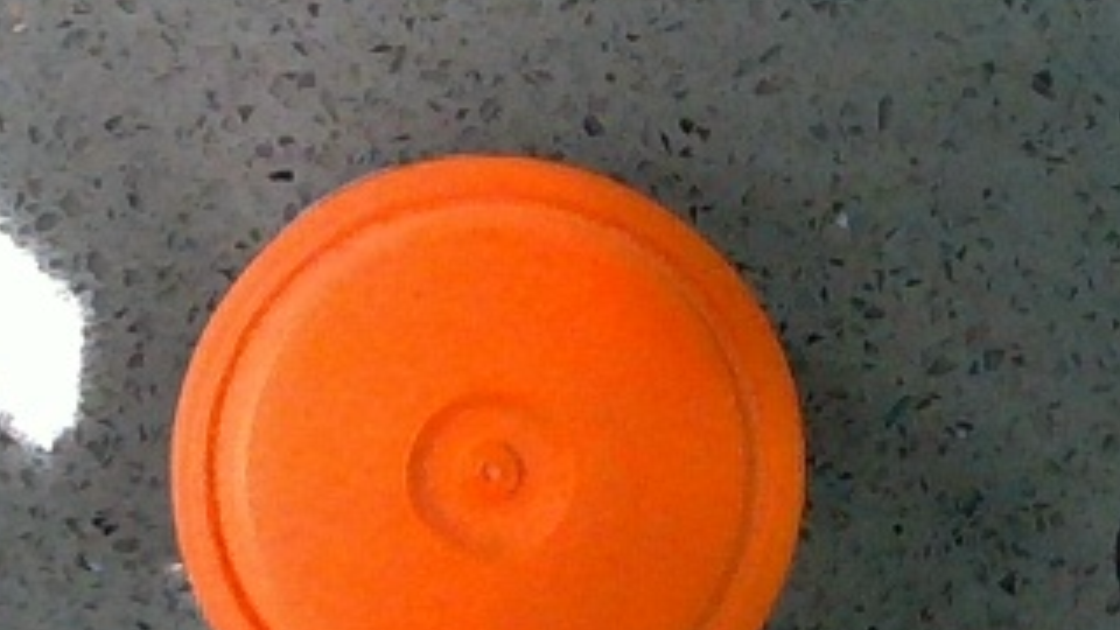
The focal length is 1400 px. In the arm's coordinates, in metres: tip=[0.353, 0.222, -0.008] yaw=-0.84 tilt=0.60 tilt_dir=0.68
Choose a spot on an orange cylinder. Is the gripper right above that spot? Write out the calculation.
Orange cylinder: pixel (491, 467)
Spot straight below the gripper: (514, 501)
Offset right in the picture ≈ -0.002 m
Offset up in the picture ≈ 0.003 m
Picture right, in the arm's axes = (cos(yaw), sin(yaw)) = (cos(-0.84), sin(-0.84)) = (0.667, -0.745)
Picture up, in the arm's axes = (-sin(yaw), cos(yaw)) = (0.745, 0.667)
Move = offset right * picture right + offset up * picture up = -0.002 * (0.667, -0.745) + 0.003 * (0.745, 0.667) = (0.001, 0.003) m
Goal = tip + move = (0.353, 0.222) + (0.001, 0.003) = (0.354, 0.225) m
Distance to move = sqrt(0.001^2 + 0.003^2) = 0.003 m
Lined up (within 0.02 m)? 0.003 < 0.02, so yes
